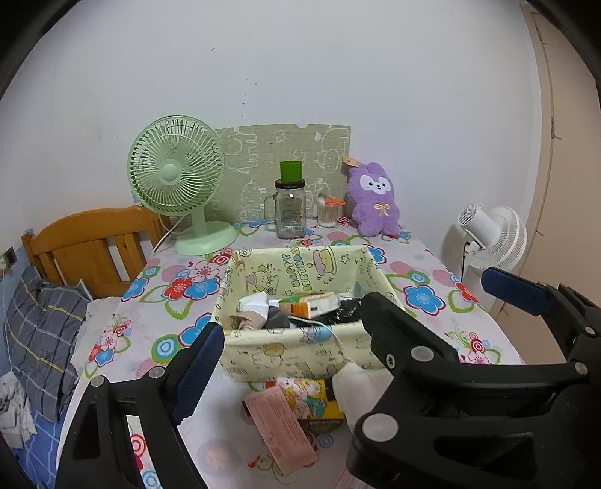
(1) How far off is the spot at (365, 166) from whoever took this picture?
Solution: 0.604 meters
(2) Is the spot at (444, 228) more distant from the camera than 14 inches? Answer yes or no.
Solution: yes
